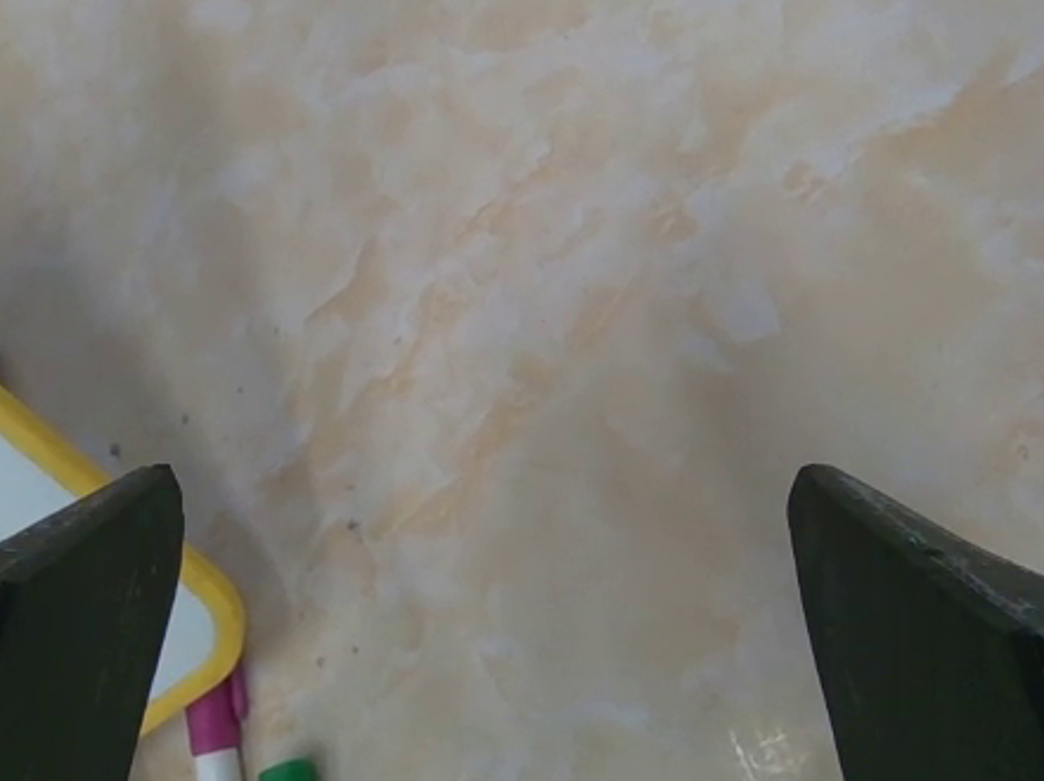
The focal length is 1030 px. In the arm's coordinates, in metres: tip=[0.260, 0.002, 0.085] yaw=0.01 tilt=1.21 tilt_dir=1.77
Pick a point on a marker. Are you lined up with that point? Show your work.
Marker: at (216, 715)
Where the gripper would land if lowered straight down: (657, 539)
Error right in the picture ≈ -0.108 m
Error up in the picture ≈ -0.038 m
Picture right, in the arm's axes = (cos(yaw), sin(yaw)) = (cos(0.01), sin(0.01)) = (1.000, 0.010)
Picture up, in the arm's axes = (-sin(yaw), cos(yaw)) = (-0.010, 1.000)
Move = error right × picture right + error up × picture up = -0.108 × (1.000, 0.010) + (-0.038) × (-0.010, 1.000) = (-0.108, -0.039) m
New position = tip + move = (0.260, 0.002) + (-0.108, -0.039) = (0.152, -0.037) m
Distance to move = √((-0.108)² + (-0.039)²) = 0.115 m
Lined up (within 0.02 m)? 0.115 ≥ 0.02, so no
